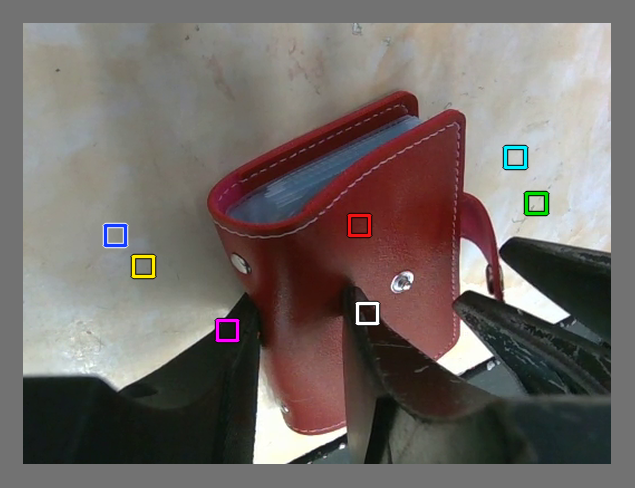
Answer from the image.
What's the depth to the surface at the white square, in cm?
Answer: approximately 12.2 centimeters
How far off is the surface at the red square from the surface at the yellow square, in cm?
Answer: approximately 5.8 centimeters
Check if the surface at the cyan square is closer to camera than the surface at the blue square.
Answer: no
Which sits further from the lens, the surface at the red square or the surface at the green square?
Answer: the surface at the green square
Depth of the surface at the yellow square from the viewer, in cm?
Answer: approximately 12.5 centimeters
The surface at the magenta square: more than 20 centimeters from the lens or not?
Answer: no
